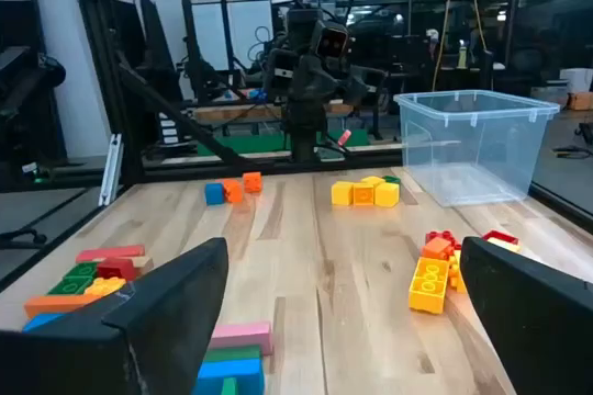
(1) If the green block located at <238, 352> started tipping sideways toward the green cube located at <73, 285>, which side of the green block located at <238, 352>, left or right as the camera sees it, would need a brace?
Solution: left
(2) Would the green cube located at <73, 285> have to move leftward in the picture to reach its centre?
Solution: no
